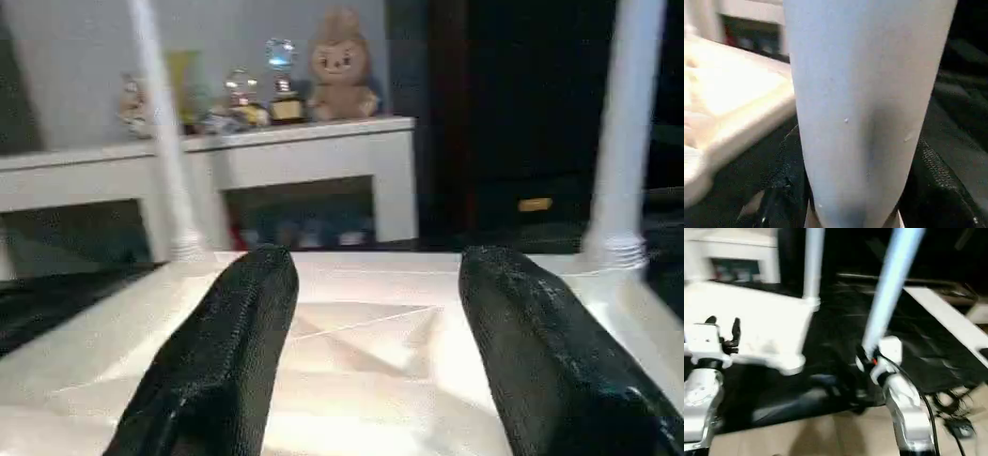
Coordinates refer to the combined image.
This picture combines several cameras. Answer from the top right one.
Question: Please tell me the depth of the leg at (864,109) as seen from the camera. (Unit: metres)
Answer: 0.052 metres, roughly.

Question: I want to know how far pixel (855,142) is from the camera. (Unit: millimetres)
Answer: Depth: 57 millimetres.

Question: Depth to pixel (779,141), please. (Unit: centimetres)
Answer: Roughly 35.5 centimetres.

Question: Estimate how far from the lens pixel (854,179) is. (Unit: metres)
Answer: Around 0.063 metres.

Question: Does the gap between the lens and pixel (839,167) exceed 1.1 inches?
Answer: yep

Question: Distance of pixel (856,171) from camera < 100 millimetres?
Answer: yep

